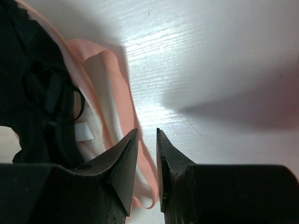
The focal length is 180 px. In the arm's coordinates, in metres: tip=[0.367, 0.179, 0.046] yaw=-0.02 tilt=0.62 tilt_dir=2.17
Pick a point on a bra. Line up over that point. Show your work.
Bra: at (33, 93)
Spot straight below the gripper: (161, 118)
Offset right in the picture ≈ -0.120 m
Offset up in the picture ≈ 0.023 m
Picture right, in the arm's axes = (cos(yaw), sin(yaw)) = (cos(-0.02), sin(-0.02)) = (1.000, -0.020)
Picture up, in the arm's axes = (-sin(yaw), cos(yaw)) = (0.020, 1.000)
Move = offset right × picture right + offset up × picture up = -0.120 × (1.000, -0.020) + 0.023 × (0.020, 1.000) = (-0.120, 0.025) m
Target = tip + move = (0.367, 0.179) + (-0.120, 0.025) = (0.247, 0.204) m
Distance to move = √((-0.120)² + 0.025²) = 0.123 m
Already lined up (within 0.02 m)? 0.123 ≥ 0.02, so no
